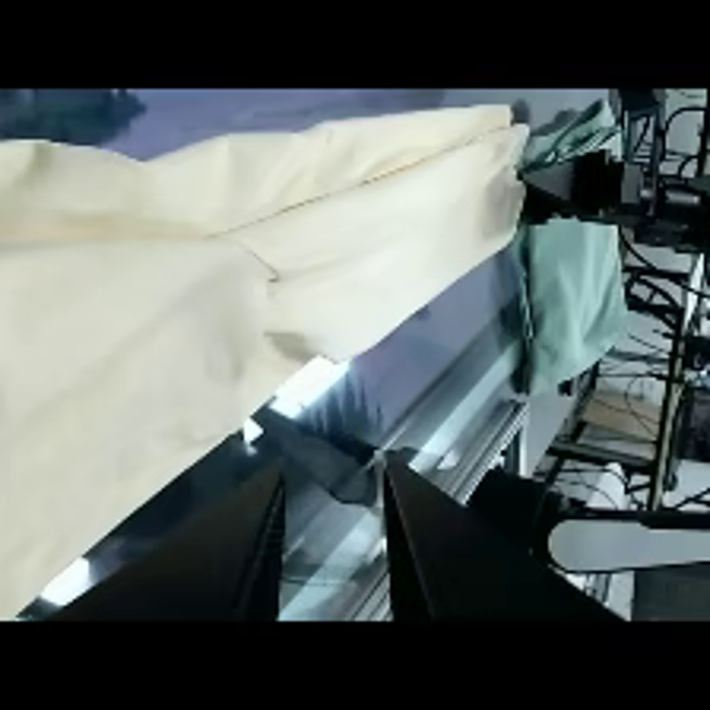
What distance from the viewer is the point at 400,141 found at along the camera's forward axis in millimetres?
538

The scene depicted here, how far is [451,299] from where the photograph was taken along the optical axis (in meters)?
0.719

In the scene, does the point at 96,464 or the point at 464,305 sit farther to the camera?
the point at 464,305

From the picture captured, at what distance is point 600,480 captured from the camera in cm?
176.7

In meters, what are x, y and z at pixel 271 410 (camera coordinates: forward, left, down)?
(0.491, 0.038, 0.028)

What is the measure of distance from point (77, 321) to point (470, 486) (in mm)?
576

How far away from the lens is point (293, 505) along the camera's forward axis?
0.545m

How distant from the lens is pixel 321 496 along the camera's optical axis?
57.9 centimetres

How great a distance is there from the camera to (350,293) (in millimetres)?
503

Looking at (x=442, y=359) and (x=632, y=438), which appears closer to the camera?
(x=442, y=359)

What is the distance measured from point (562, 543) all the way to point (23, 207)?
0.638m

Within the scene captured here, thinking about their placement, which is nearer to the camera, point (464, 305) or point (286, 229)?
point (286, 229)

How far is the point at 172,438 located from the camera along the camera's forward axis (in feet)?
1.299

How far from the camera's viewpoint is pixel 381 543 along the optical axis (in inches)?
27.01

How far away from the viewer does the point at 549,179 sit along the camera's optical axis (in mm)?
612

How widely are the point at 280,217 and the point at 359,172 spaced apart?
9.0 cm

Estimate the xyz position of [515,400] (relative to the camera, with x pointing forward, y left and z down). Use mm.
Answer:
(966, -234, 43)

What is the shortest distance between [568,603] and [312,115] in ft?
1.271

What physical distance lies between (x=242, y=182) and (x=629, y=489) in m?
1.881

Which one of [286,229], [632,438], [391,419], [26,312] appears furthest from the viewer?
[632,438]

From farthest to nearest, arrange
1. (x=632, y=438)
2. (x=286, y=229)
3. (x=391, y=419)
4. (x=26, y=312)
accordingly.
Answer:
(x=632, y=438) > (x=391, y=419) > (x=286, y=229) > (x=26, y=312)

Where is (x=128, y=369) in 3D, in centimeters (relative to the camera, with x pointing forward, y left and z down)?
(35.8, 9.5, 0.1)

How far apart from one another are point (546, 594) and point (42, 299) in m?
0.251
